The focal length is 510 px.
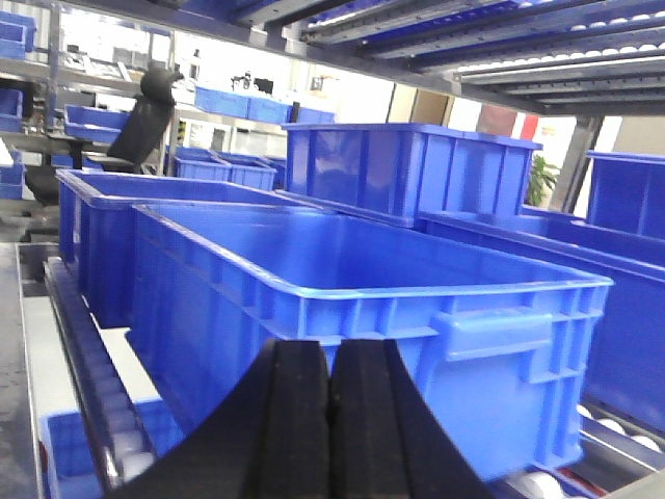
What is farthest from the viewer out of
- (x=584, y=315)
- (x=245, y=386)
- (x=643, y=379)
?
(x=643, y=379)

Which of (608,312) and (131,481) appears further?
(608,312)

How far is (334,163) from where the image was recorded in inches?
42.23

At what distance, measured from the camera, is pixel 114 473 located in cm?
38.5

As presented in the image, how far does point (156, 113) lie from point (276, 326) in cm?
255.7

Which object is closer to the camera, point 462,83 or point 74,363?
point 74,363

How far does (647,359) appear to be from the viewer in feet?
1.938

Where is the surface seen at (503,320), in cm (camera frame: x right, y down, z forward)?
(12.5, 6.5, 35.4)

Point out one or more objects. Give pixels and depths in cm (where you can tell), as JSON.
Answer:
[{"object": "green plant", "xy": [541, 179]}, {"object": "black office chair", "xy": [145, 110], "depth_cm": 270.1}]

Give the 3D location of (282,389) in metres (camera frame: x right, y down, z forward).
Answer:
(-0.007, 0.030, 0.096)

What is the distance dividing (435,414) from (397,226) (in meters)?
0.559

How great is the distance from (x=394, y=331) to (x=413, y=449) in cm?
24.9

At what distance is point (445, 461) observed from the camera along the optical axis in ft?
0.250

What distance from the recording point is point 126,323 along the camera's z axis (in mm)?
665

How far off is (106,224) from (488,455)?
492mm

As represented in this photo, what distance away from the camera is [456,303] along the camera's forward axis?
0.339 metres

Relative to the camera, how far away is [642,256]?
843 millimetres

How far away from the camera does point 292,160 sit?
1216 millimetres
